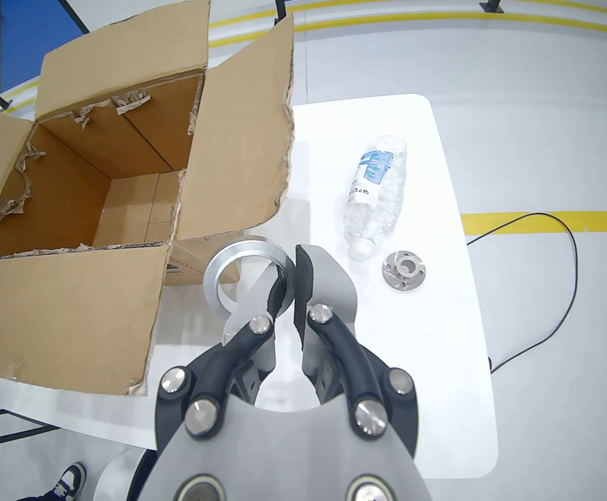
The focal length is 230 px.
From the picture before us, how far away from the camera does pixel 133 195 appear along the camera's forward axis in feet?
1.420

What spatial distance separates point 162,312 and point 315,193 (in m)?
0.308

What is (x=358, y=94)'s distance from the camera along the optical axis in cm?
127.2

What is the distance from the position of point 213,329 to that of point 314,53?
181.7cm

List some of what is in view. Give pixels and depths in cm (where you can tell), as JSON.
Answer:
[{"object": "metal ring", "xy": [224, 275]}, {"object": "black cable", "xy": [575, 259]}, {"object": "clear plastic bottle", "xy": [377, 187]}, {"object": "small metal flange", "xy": [402, 271], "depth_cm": 30.9}]

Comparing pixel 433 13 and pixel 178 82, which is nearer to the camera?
pixel 178 82

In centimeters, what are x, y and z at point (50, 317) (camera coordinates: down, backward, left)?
(5.1, -17.5, 20.2)

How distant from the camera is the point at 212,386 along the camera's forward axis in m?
0.063

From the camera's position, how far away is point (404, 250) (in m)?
0.334

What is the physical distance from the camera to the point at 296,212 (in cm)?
38.0

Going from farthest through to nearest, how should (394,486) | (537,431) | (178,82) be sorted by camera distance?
(537,431), (178,82), (394,486)

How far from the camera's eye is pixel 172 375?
0.073 meters

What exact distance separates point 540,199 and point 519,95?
68.5 cm

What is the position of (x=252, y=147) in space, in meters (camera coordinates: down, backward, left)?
(-0.090, -0.197, 0.041)

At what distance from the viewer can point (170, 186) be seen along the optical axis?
427 millimetres

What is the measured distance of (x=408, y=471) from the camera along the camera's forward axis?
0.171ft

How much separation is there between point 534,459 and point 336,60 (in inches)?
82.27

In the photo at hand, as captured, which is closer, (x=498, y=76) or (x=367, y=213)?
(x=367, y=213)
